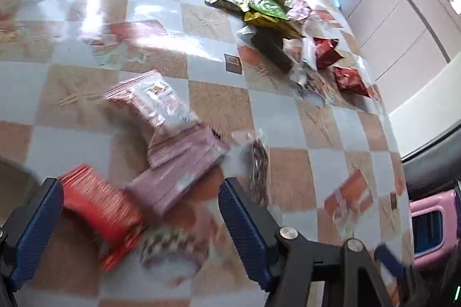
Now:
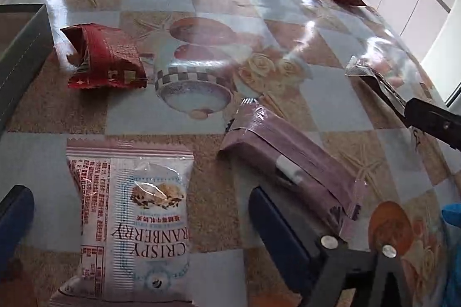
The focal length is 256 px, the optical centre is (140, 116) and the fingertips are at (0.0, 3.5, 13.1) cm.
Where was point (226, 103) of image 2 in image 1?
[196, 272]
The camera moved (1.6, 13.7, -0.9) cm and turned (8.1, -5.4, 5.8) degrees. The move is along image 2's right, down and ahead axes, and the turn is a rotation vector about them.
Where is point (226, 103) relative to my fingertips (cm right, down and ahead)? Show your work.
Match in image 1: (196, 272)
Lens distortion: too large to triangulate
Estimated depth ≈ 14.5 cm
Right of the camera = (x − centre x) × depth ÷ focal length = (226 − 140) × 14.5 ÷ 256 = 4.9 cm
Down from the camera = (y − centre y) × depth ÷ focal length = (103 − 116) × 14.5 ÷ 256 = -0.7 cm
Offset = (right, down, depth) − fingertips = (4.9, -0.7, 14.5) − (0.0, 3.5, 13.1) = (4.9, -4.2, 1.4) cm
If I closed now, would that point be between the fingertips? no
